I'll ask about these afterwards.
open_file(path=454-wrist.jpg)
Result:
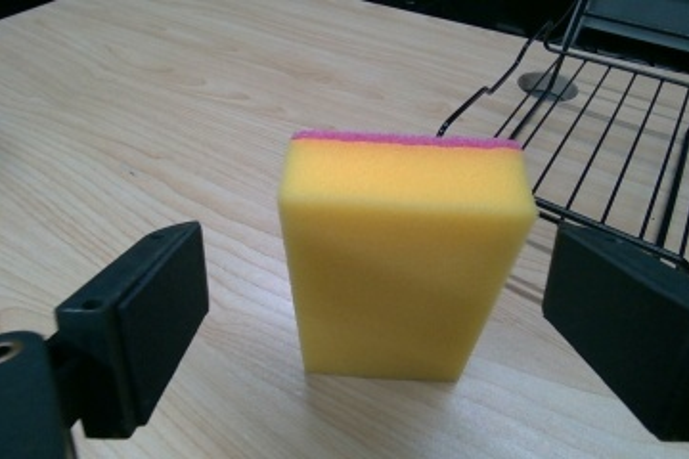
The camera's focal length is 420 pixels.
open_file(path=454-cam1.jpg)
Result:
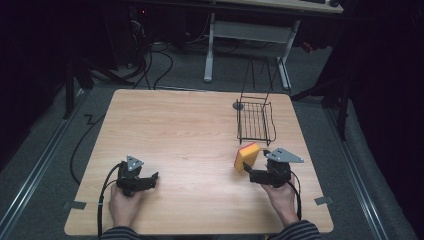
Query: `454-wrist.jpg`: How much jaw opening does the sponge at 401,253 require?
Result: about 0.067m
